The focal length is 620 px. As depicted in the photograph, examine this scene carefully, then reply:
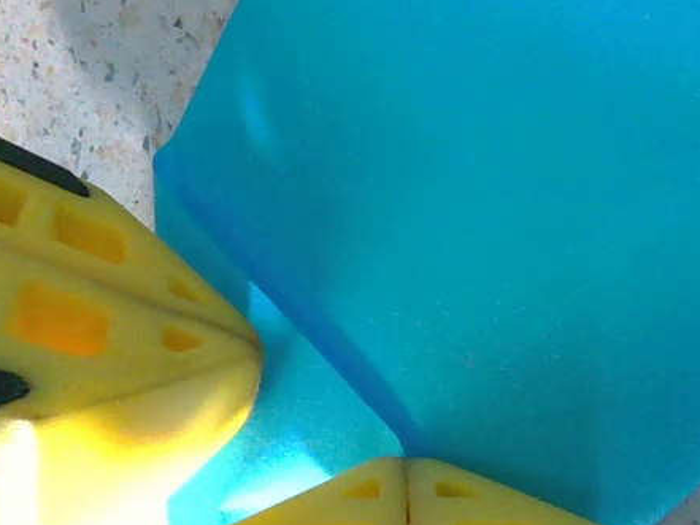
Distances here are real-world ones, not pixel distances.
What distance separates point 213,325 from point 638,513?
0.200 feet

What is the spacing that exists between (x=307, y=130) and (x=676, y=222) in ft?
0.185

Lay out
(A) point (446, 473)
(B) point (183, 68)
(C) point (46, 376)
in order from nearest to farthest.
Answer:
(C) point (46, 376) → (A) point (446, 473) → (B) point (183, 68)

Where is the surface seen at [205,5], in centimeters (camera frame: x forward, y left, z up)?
(11.0, 2.5, 4.5)

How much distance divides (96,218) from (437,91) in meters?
0.052

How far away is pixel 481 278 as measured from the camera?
8.5 centimetres

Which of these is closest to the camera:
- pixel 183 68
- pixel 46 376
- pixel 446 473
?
pixel 46 376

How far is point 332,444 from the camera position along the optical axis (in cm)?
10.1

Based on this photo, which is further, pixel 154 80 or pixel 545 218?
pixel 154 80

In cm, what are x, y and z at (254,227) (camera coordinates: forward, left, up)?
(10.7, 1.6, 0.6)

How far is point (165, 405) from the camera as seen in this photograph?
0.074 meters

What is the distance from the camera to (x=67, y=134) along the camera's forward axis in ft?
0.437

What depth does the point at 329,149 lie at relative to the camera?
0.320 ft

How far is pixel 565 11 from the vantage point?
7.6 cm

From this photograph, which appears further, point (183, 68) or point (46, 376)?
point (183, 68)

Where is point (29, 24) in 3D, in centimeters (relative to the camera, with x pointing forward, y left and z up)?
(13.7, 6.8, 5.1)

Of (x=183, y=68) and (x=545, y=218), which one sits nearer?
(x=545, y=218)

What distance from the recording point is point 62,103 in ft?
0.438

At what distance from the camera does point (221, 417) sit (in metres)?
0.087

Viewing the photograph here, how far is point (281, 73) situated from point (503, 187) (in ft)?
0.138

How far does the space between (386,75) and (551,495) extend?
0.064 m

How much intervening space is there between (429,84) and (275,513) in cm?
6.0

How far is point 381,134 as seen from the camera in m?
0.092
